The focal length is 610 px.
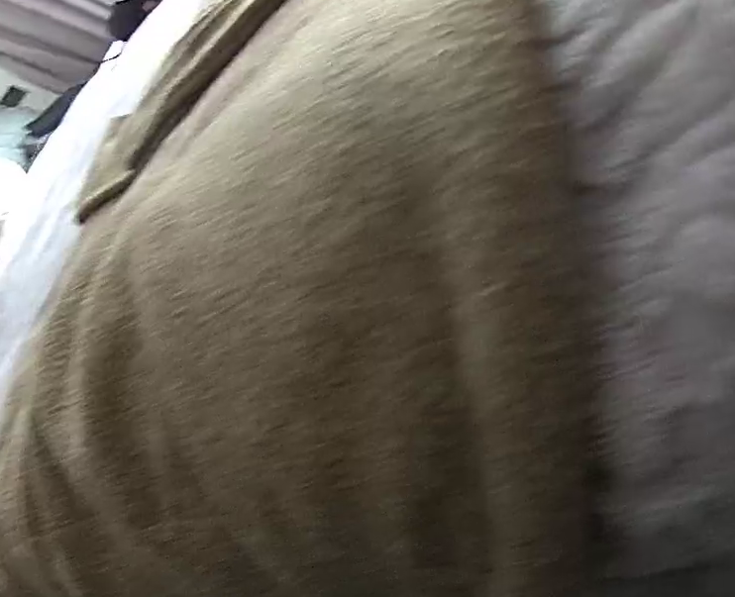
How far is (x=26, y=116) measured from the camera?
5.863 ft

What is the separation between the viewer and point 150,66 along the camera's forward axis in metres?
0.644

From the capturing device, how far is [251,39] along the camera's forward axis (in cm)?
30.5

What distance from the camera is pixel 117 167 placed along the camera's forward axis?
0.434m

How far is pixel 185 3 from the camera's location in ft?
2.275

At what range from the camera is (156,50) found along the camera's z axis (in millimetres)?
664

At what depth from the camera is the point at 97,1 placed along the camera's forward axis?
1.949 m

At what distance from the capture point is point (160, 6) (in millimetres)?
845

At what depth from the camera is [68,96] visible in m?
1.669
